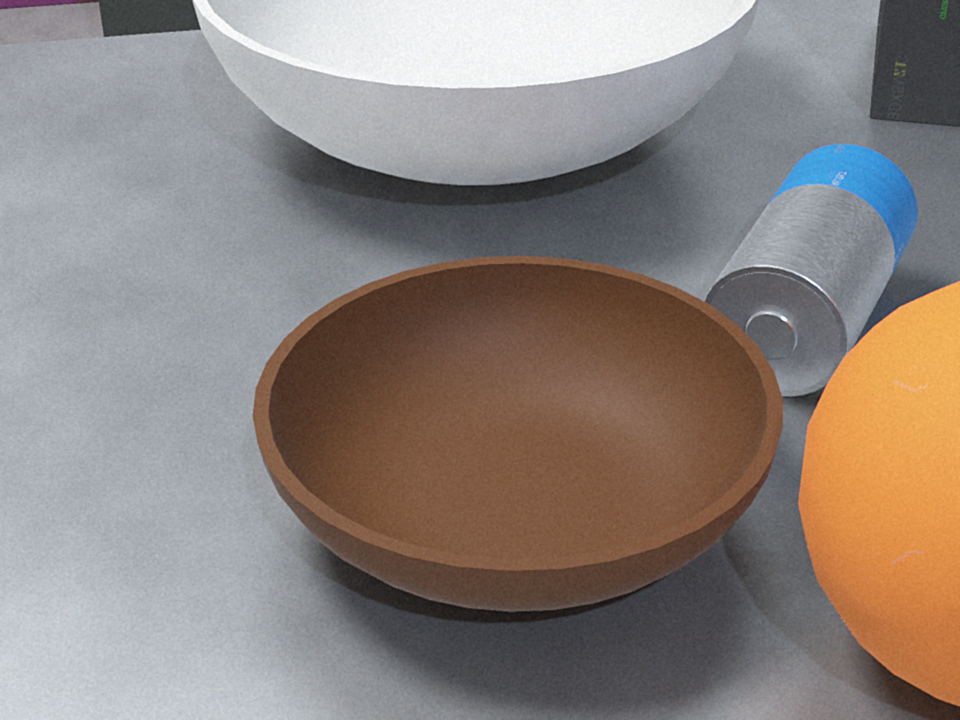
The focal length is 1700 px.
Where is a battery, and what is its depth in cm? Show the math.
Pixel: (818, 262)
Edge pixels: (756, 223), (875, 304)
Apparent span = sqrt((875 - 756)^2 + (304 - 223)^2) = 144 px
True span: about 3.2 cm
Distance from the camera = focal length * true span / apparent span = 1700 * 3.2 / 144 = 37.8 cm
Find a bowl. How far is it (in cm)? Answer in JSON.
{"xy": [475, 50], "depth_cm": 51.4}
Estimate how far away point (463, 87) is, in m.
0.395
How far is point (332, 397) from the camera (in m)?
0.352
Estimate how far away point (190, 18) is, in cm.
181.9
